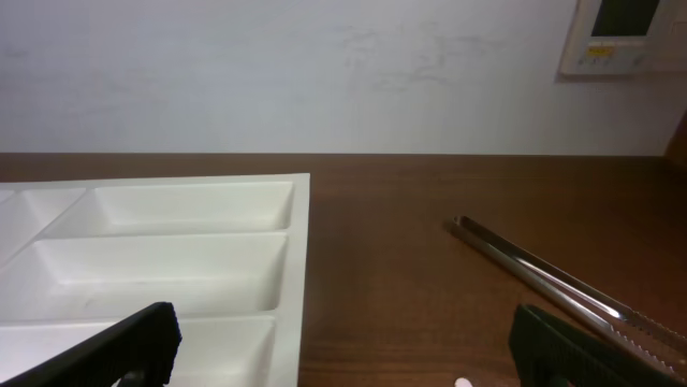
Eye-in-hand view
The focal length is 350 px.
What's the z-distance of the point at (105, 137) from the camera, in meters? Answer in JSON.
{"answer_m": 0.626}

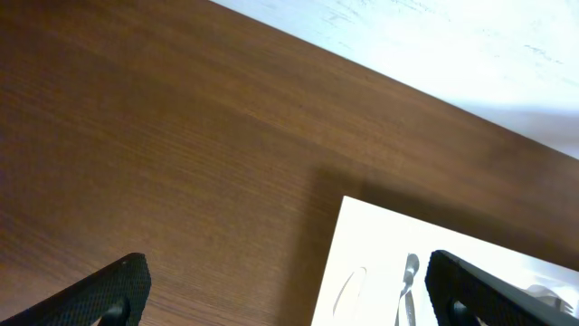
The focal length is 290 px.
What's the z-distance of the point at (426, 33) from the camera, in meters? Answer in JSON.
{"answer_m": 0.373}

